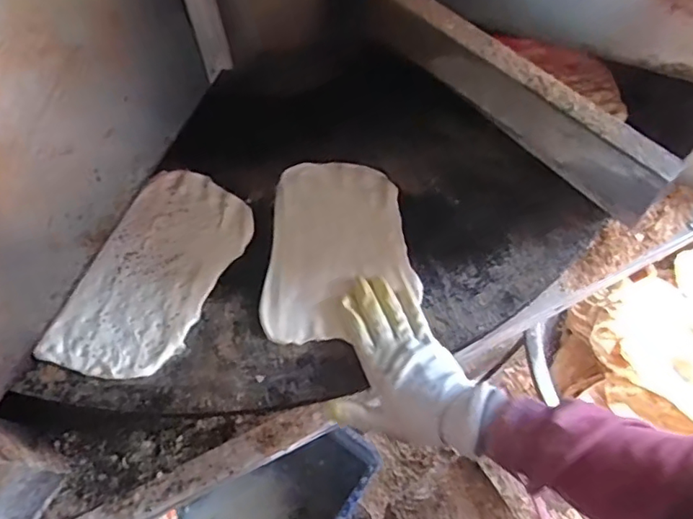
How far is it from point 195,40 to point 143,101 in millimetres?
87

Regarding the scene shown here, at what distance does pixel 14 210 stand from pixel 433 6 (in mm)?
369

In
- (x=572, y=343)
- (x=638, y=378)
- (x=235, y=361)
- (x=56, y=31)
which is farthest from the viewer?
(x=572, y=343)

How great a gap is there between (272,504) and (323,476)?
96 millimetres

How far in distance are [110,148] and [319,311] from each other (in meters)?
0.242

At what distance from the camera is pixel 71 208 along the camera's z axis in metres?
0.414

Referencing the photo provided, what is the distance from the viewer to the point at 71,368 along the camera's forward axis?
1.716 ft

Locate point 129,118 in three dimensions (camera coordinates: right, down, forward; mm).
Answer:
(-177, -115, 449)

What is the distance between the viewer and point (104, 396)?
520 mm

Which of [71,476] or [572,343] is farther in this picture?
[572,343]

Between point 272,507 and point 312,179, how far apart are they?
0.545 meters

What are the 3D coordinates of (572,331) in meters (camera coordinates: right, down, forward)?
(0.391, 0.125, 0.921)

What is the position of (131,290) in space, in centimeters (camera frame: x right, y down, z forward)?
(-21.8, 3.2, 55.9)

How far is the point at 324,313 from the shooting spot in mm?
552

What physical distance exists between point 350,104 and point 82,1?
0.308 m

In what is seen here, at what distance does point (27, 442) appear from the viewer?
20.36 inches

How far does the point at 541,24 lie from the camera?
0.586 m

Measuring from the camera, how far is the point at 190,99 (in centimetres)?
52.9

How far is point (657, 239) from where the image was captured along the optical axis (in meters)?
0.676

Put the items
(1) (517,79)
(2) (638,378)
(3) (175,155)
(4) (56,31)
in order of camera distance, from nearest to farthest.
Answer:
(4) (56,31)
(1) (517,79)
(3) (175,155)
(2) (638,378)

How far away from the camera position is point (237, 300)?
56.1 centimetres

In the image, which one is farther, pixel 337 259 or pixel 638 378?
pixel 638 378

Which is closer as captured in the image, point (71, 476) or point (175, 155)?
point (71, 476)
